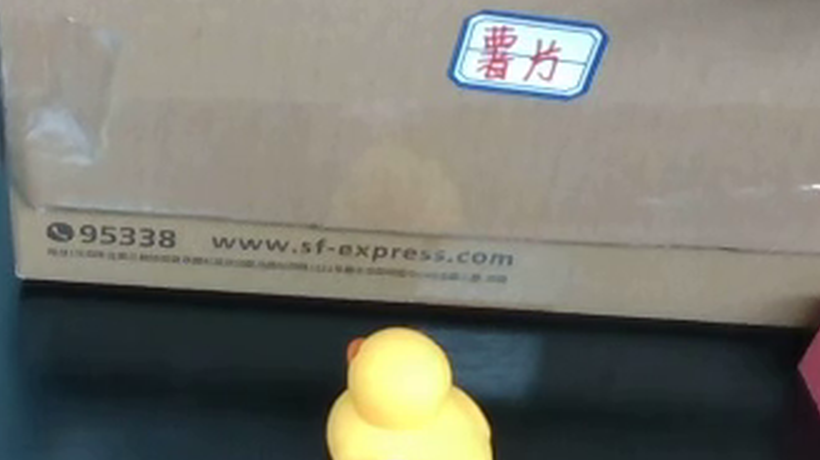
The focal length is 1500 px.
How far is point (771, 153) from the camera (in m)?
0.439
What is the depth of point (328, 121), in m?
0.433
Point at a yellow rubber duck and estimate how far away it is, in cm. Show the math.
Location: (403, 411)
Endpoints: (334, 406), (484, 417)
Apparent span = √((484 - 334)² + (417 - 406)²) = 150 px
Physical span ≈ 4.5 cm
Depth = focal length × physical span / apparent span = 1500 × 4.5 / 150 = 45.0 cm
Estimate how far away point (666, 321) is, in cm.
51.0
